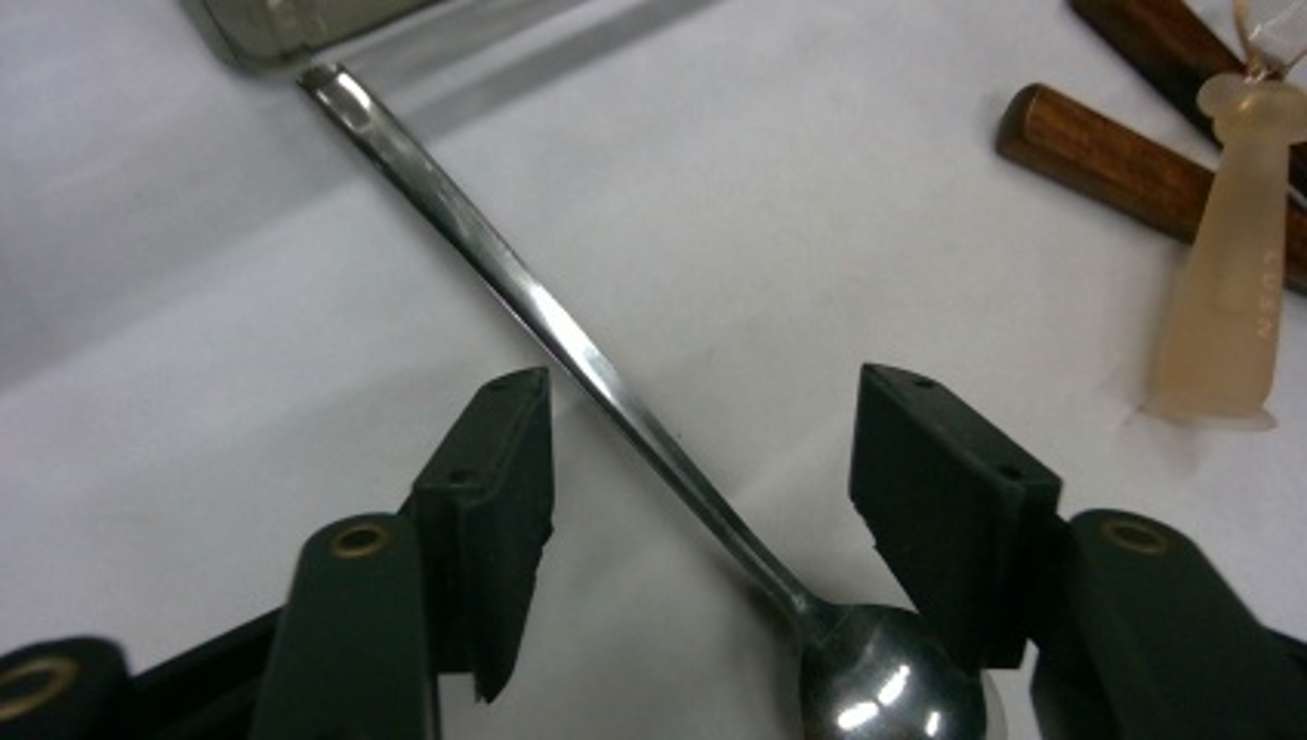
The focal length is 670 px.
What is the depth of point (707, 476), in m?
0.12
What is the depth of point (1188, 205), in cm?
15.1
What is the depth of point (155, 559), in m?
0.10
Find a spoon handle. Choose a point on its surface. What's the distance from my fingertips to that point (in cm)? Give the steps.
Where the fingertips would meet: at (709, 414), depth ≈ 11.4 cm
Spoon handle: at (356, 112), depth ≈ 12.5 cm
Forward = object depth − fingertip depth = 12.5 − 11.4 = 1.1 cm
Right of the fingertips ≈ -6.5 cm
Down from the fingertips ≈ -5.6 cm
Distance = √(forward² + right² + down²) = √(1.1² + (-6.5)² + (-5.6)²) = 8.6 cm
